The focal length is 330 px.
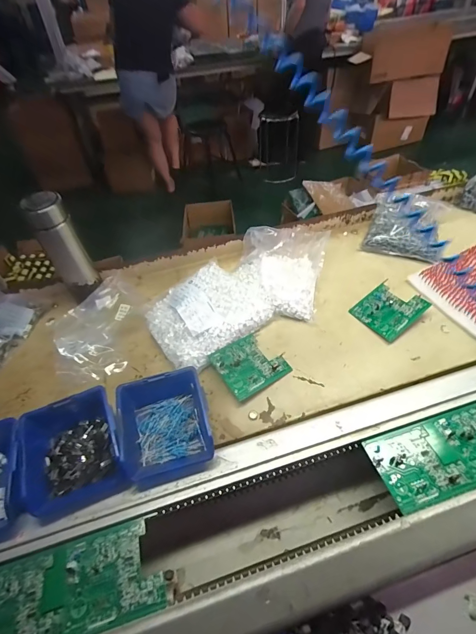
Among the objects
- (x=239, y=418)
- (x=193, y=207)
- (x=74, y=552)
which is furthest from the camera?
(x=193, y=207)

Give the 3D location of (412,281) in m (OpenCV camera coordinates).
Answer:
(0.337, -0.069, 0.643)

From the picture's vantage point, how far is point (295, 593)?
0.355 m

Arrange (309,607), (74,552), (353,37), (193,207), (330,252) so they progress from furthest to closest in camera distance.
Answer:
(353,37), (193,207), (330,252), (74,552), (309,607)

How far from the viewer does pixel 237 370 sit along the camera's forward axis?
1.772ft

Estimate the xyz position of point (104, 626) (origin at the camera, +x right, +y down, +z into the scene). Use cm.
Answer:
(-14.2, 33.0, 35.6)

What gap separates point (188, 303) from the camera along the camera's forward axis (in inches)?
23.14

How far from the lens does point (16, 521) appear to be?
41.2cm

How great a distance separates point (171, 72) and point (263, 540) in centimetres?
192.6

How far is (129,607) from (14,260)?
1294mm

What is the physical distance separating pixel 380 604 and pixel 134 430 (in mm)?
367

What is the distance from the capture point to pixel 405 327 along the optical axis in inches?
23.00

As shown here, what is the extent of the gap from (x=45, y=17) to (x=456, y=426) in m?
2.255

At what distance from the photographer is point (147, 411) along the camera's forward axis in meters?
0.502

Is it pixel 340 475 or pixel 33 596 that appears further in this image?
pixel 340 475

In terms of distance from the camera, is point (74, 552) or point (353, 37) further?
point (353, 37)

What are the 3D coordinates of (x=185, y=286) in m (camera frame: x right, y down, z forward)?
(-0.096, -0.056, 0.614)

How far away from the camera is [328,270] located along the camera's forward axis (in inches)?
27.36

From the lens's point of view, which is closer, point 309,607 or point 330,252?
point 309,607

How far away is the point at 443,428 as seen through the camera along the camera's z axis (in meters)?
0.469

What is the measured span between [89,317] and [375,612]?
22.70 inches

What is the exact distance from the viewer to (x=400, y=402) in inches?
19.58

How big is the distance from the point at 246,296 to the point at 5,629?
52.6 centimetres
